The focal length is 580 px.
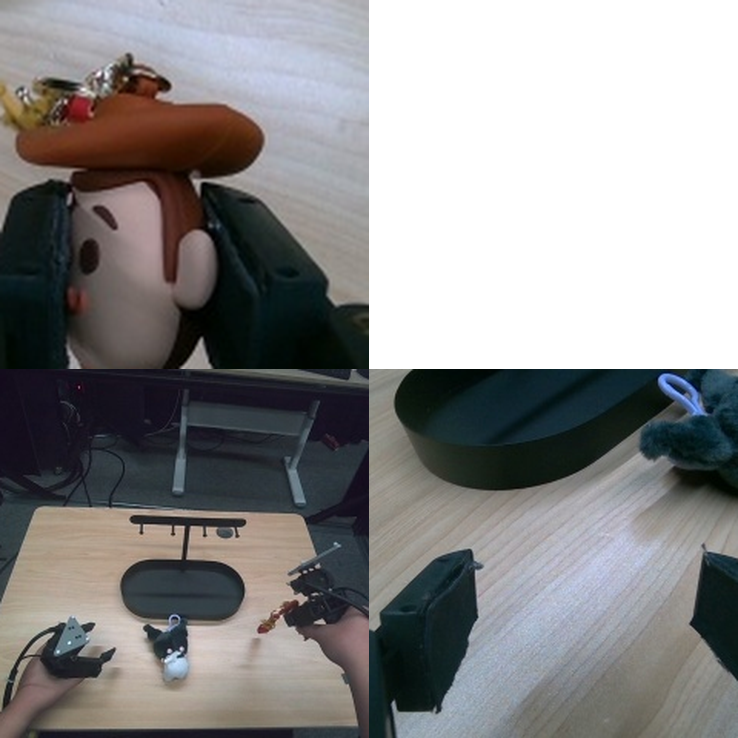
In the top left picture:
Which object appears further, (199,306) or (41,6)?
(41,6)

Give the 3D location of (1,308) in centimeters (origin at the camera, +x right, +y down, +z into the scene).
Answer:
(-2.4, 1.6, 7.3)

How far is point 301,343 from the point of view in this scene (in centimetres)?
7.9

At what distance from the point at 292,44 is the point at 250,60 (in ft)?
0.073

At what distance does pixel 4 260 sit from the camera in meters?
0.077

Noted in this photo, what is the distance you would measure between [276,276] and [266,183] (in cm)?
21.1

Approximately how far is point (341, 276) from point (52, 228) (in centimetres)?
22.8

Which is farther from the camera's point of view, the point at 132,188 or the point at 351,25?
the point at 351,25

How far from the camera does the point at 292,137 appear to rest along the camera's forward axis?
0.951 ft

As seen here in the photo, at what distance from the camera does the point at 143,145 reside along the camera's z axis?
9.1 cm

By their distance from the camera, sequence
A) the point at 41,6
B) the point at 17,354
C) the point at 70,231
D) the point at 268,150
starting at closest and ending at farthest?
1. the point at 17,354
2. the point at 70,231
3. the point at 41,6
4. the point at 268,150

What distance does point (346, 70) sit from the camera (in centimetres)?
29.7

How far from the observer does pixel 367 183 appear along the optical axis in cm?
29.7

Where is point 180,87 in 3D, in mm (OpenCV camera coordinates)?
(-3, -45, 278)

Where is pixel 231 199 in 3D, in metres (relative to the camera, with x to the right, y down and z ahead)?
(0.007, 0.003, 0.101)

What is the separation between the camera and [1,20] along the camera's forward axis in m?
0.261

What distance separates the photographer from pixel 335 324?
76 millimetres

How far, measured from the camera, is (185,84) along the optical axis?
0.279 m

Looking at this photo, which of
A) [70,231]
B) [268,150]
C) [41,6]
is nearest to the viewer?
[70,231]

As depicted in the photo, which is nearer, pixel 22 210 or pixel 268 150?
pixel 22 210

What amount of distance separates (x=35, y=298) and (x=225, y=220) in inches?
1.37

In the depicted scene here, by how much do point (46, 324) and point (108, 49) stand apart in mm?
213

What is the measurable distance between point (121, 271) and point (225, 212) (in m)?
0.020
